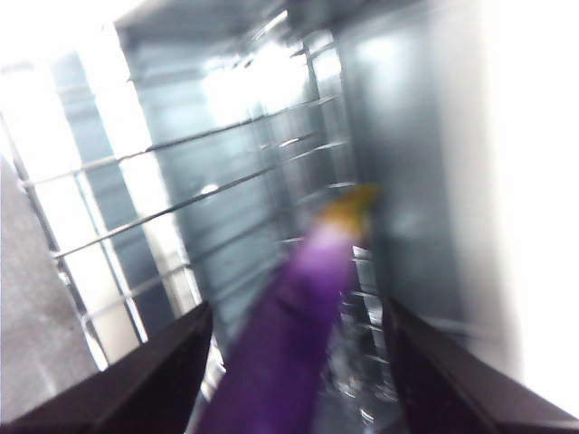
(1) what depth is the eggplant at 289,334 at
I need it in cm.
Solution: around 16 centimetres
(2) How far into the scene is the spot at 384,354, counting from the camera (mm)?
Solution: around 253 millimetres
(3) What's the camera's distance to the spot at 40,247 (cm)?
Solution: around 19 centimetres
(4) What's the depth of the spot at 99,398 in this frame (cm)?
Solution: around 7 centimetres
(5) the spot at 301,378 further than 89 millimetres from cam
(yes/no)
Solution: yes
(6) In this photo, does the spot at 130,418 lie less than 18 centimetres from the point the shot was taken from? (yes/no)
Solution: yes
